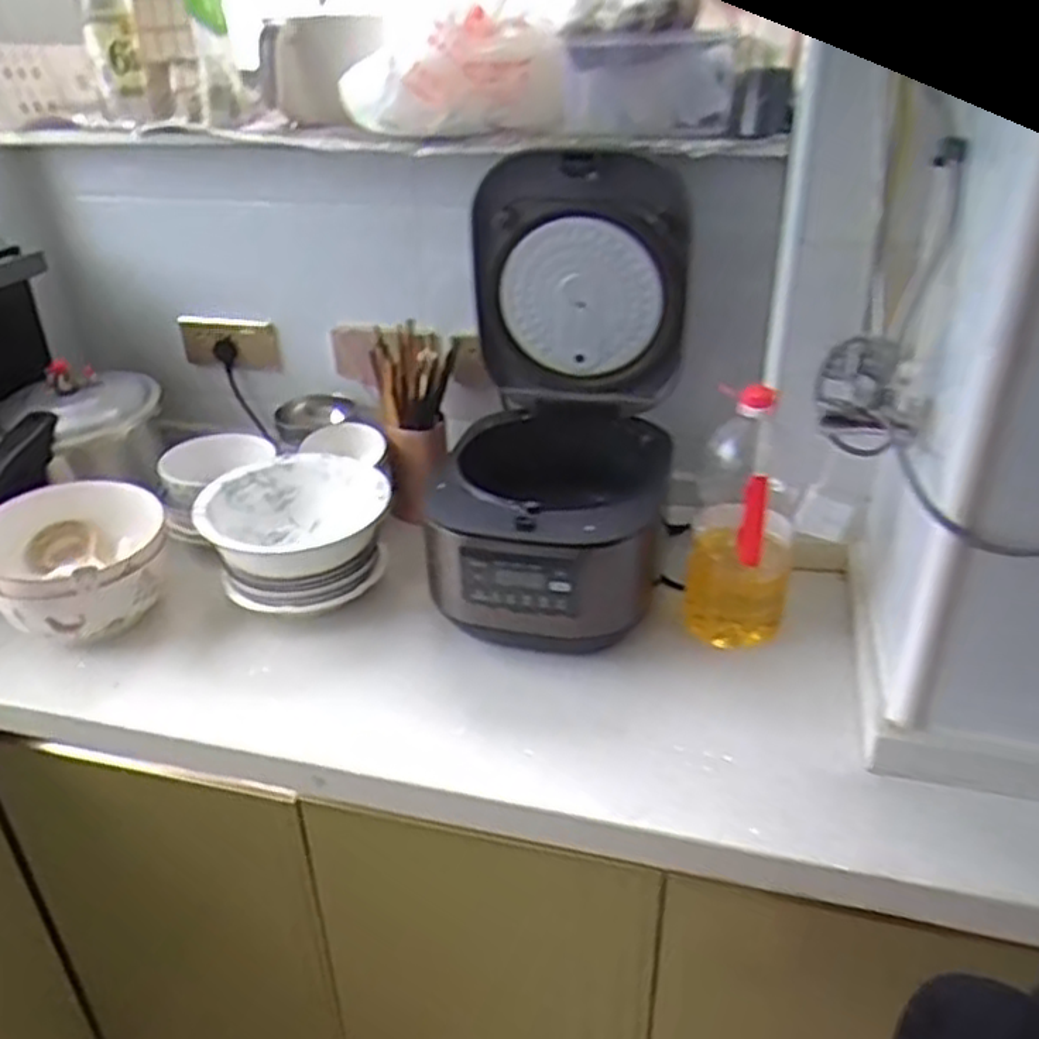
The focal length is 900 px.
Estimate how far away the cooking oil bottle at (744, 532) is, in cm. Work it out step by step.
Opposite edges: (766, 384), (726, 648)
Physical size ≈ 29.1 cm
Apparent size = √((766 − 726)² + (648 − 384)²) = 267 px
Distance from the camera = focal length × physical size ÷ apparent size = 900 × 29.1 ÷ 267 = 98.1 cm
